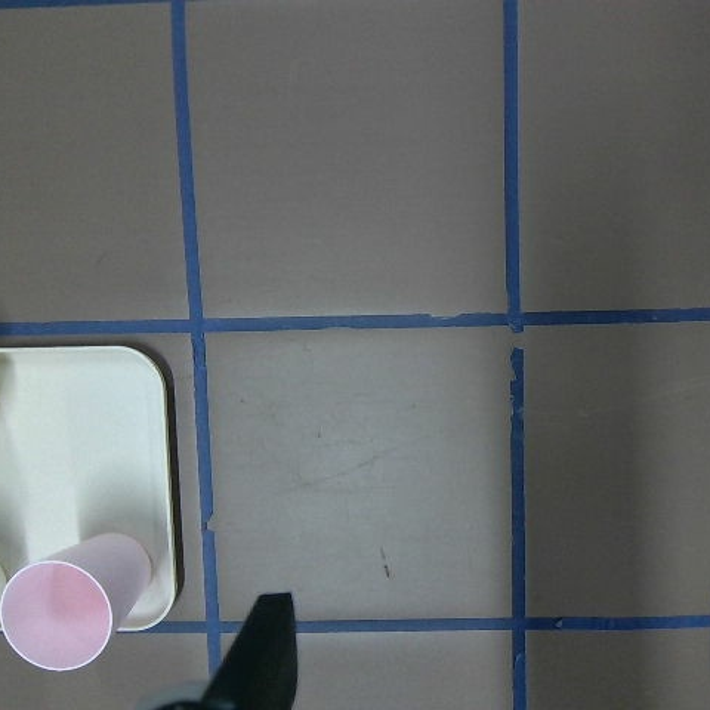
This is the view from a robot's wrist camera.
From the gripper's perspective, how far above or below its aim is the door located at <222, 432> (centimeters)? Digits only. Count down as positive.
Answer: Not found
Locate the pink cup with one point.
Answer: <58, 616>
